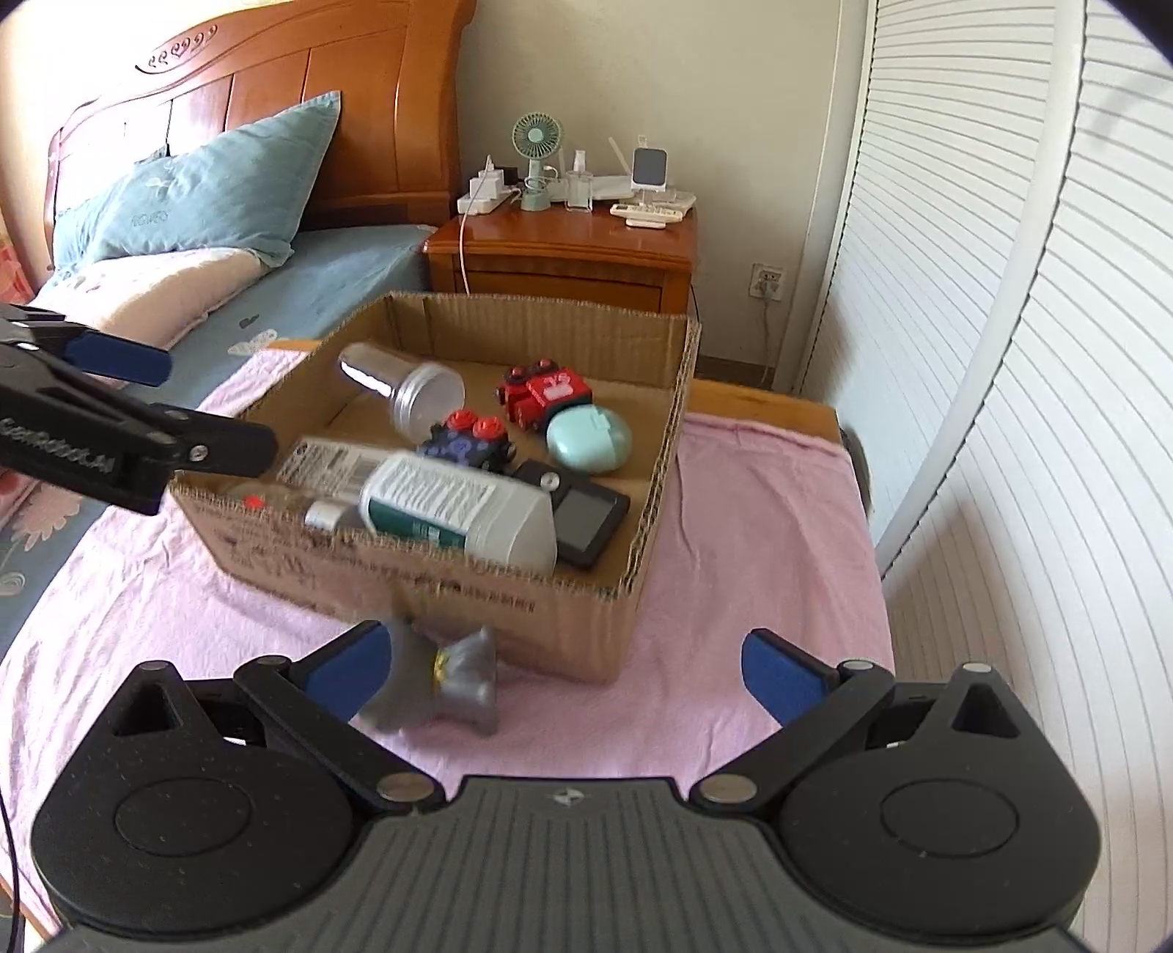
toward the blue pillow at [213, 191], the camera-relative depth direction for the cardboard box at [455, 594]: farther
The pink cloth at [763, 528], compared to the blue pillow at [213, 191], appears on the right side in the image.
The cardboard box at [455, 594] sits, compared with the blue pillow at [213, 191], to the right in the photo.
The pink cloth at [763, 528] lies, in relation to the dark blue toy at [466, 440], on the right side of it in the image.
